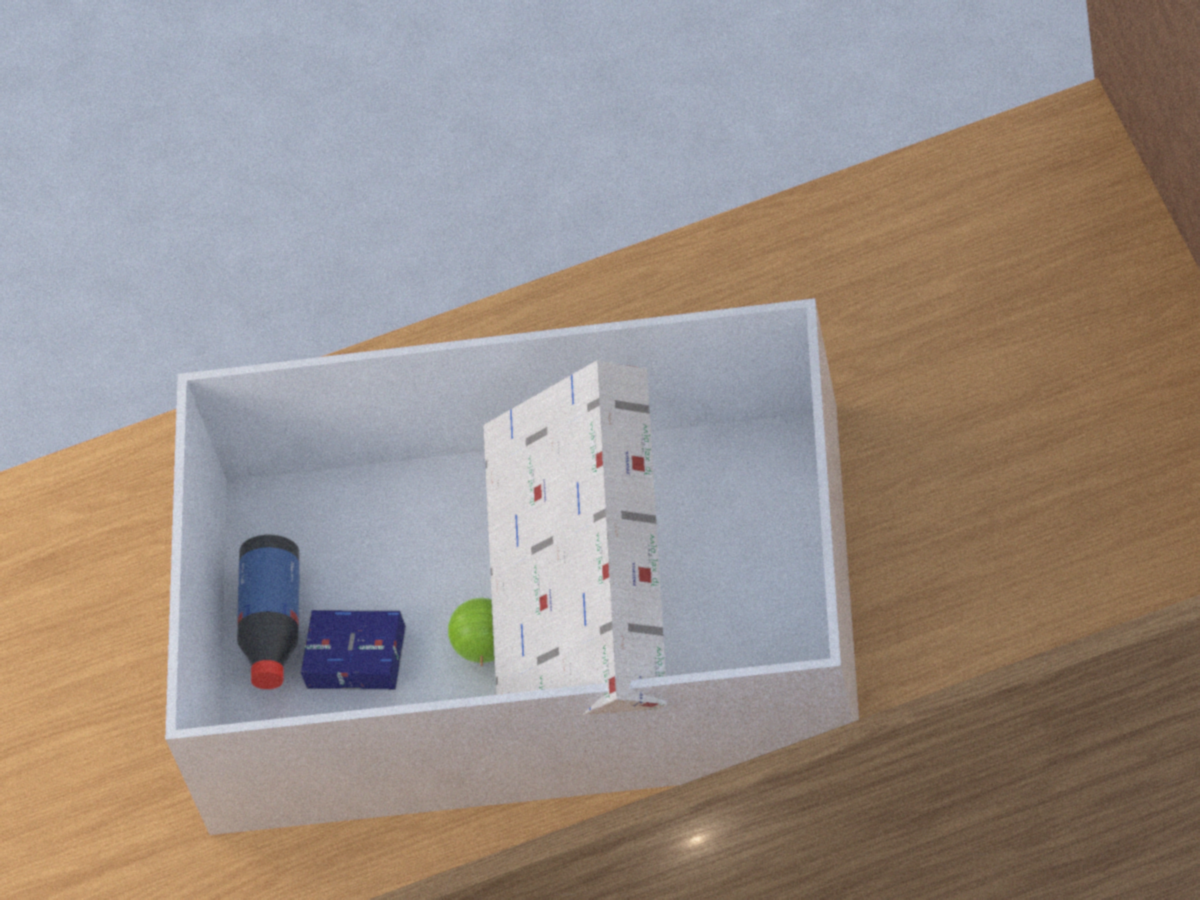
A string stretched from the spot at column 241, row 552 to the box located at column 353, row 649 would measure fifteen centimetres.
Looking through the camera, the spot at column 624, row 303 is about four hundred thirty-three centimetres away.
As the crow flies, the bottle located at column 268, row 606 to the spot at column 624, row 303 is forty-nine centimetres.
